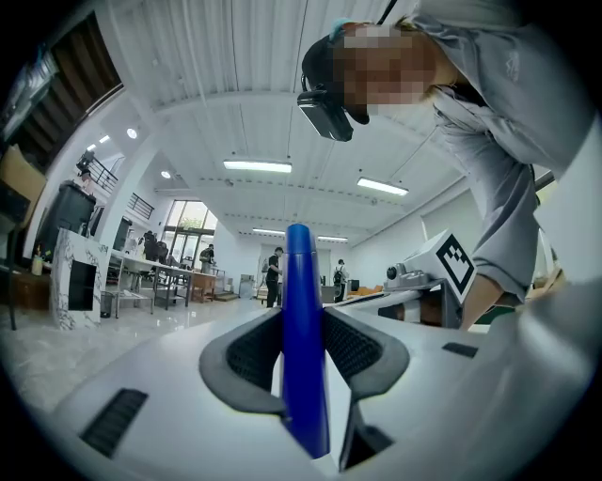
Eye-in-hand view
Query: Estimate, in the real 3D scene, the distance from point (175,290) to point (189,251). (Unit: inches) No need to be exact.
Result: about 145 in
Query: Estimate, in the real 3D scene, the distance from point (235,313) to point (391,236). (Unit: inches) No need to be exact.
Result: about 195 in
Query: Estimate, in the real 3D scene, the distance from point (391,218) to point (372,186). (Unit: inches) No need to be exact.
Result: about 87 in
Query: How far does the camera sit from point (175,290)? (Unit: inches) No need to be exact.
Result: about 89 in
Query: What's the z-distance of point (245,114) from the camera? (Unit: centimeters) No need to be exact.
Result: about 153 cm
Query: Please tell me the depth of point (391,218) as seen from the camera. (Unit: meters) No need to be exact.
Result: about 4.01 m
